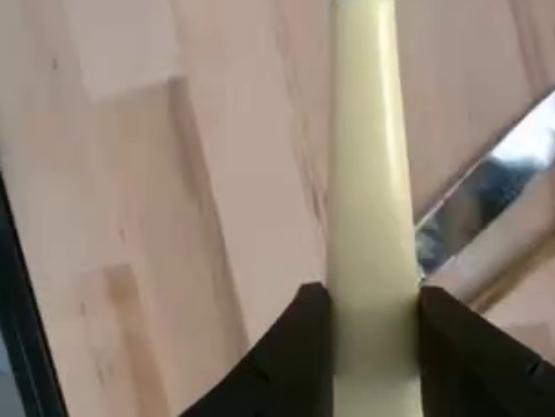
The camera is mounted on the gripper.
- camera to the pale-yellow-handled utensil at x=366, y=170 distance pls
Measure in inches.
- About 3.9 inches from the camera.
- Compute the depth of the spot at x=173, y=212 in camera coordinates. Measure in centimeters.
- Maybe 24.5 centimeters.
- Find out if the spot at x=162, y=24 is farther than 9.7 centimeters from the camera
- Yep.
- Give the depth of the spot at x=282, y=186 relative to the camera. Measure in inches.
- 9.1 inches or so.
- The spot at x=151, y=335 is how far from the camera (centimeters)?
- Estimated at 25.7 centimeters.
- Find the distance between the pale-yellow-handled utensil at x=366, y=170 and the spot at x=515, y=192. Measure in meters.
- The distance is about 0.128 meters.
